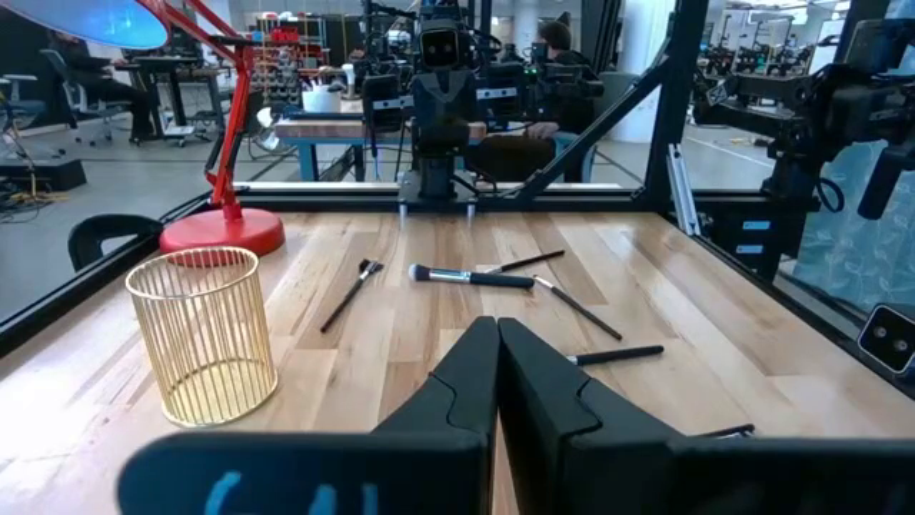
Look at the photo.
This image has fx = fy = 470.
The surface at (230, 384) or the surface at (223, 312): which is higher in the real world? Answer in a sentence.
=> Of the surface at (230, 384) and the surface at (223, 312), the surface at (223, 312) is higher.
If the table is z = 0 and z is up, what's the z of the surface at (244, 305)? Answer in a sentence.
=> The surface at (244, 305) is 8.0 centimetres above the table.
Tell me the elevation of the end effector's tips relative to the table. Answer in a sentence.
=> The fingertips are 17.6 centimetres off the table.
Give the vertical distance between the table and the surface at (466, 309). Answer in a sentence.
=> Measured up from the table, the surface at (466, 309) is at 0.0 centimetres.
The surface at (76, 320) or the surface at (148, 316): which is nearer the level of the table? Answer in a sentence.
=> Of the surface at (76, 320) and the surface at (148, 316), the surface at (76, 320) is lower.
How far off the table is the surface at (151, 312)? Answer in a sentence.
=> Relative to the table, the height of the surface at (151, 312) is 9.0 centimetres.
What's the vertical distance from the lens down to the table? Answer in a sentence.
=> The camera is 23.9 centimetres above the table.
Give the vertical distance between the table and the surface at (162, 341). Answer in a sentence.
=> The surface at (162, 341) is 6.9 centimetres above the table.
